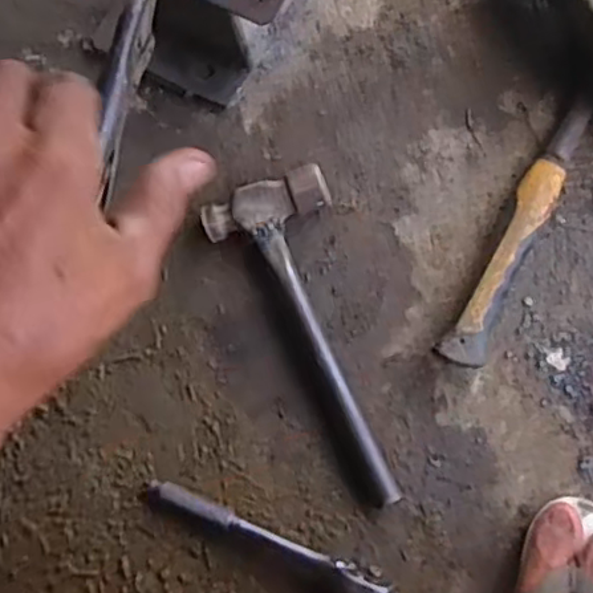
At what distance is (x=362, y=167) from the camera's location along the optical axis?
62.9cm

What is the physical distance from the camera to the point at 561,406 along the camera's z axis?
0.603 meters

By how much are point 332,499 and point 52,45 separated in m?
0.449

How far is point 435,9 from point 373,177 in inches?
6.40

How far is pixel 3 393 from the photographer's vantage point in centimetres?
26.2

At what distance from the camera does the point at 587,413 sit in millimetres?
602

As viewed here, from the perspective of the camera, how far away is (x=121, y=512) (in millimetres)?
627

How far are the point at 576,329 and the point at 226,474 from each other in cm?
29.6

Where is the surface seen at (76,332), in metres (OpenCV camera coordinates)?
(-0.075, 0.010, 0.275)

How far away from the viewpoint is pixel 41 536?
62.9 cm

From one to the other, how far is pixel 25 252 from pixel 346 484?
404mm

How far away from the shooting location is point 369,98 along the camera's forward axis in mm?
635

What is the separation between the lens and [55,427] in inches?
24.97

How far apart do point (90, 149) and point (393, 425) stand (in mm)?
400

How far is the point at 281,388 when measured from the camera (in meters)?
0.623

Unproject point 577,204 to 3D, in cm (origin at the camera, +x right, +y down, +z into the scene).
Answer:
(23.4, -7.6, 61.2)

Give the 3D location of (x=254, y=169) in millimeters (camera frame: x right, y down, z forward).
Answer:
(-35, -110, 637)

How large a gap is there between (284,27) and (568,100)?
0.837 ft
